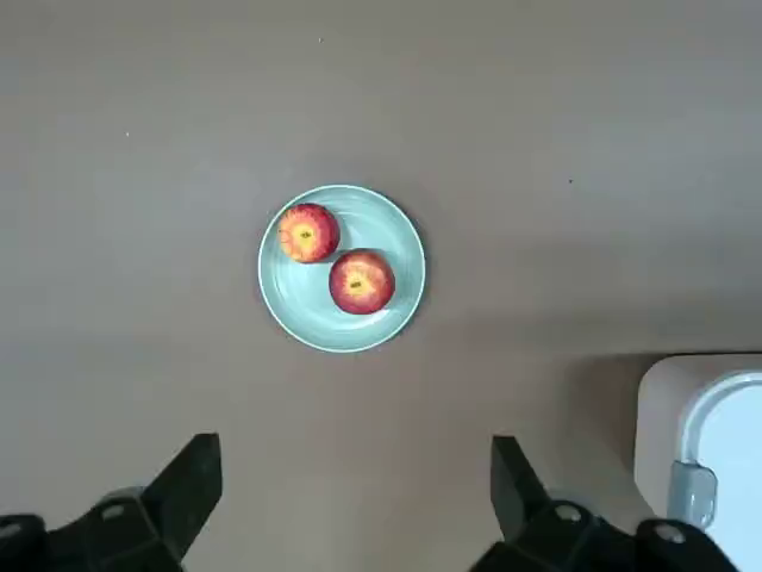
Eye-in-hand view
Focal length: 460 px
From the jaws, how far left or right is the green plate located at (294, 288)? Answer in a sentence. Relative to the jaws, the side-to-side position of the green plate located at (294, 288) is 108 mm left.
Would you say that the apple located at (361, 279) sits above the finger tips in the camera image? Yes.
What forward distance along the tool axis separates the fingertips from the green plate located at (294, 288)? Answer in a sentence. The approach-axis offset between the TCP and the green plate located at (294, 288) is 416 mm.
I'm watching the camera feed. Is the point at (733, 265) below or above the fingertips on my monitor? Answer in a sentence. In the camera image, the point at (733, 265) is above the fingertips.
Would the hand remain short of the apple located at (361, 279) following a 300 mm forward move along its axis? Yes
